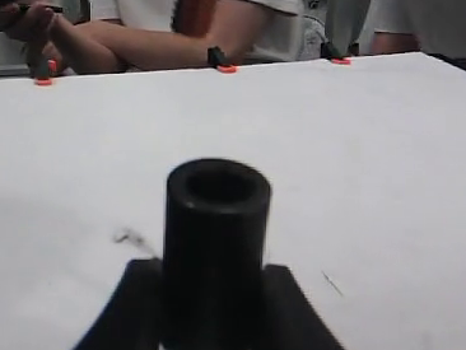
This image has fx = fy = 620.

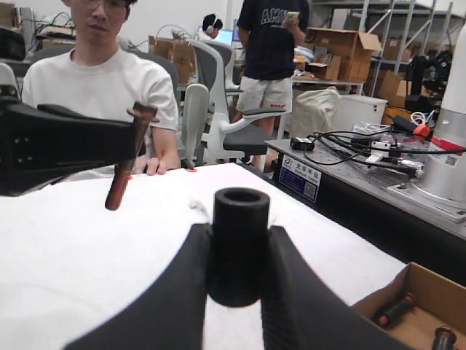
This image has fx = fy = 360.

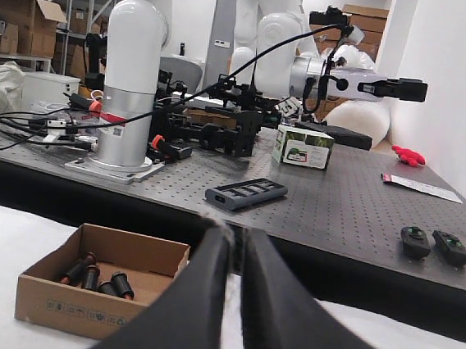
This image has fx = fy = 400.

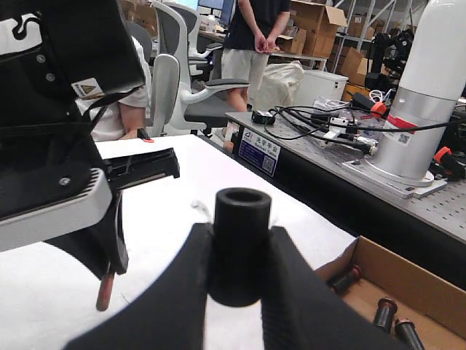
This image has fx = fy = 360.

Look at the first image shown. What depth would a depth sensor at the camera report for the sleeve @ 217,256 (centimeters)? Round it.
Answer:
About 10 centimetres.
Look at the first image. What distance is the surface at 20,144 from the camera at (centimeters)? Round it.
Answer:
About 50 centimetres.
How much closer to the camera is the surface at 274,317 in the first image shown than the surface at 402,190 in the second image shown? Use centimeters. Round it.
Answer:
52 centimetres.
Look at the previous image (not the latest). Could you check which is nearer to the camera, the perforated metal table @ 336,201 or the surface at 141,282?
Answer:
The surface at 141,282.
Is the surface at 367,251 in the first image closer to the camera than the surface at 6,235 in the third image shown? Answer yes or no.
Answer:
Yes.
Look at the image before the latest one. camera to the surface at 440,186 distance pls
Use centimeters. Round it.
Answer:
About 124 centimetres.
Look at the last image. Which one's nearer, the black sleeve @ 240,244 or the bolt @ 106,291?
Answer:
The black sleeve.
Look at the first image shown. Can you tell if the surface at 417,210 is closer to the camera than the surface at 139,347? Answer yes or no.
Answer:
No.
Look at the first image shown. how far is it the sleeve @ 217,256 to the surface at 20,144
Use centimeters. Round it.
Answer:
About 43 centimetres.
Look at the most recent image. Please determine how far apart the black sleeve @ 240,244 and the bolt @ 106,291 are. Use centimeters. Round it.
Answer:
About 20 centimetres.
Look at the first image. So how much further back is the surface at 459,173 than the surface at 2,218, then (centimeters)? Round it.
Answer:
About 9 centimetres.
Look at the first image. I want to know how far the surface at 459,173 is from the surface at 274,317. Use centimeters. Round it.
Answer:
About 42 centimetres.
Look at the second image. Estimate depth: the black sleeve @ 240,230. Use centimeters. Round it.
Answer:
About 10 centimetres.
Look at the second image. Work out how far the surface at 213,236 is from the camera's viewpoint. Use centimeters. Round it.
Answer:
About 11 centimetres.
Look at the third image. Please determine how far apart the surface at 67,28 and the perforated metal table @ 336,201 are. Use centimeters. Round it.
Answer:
About 411 centimetres.
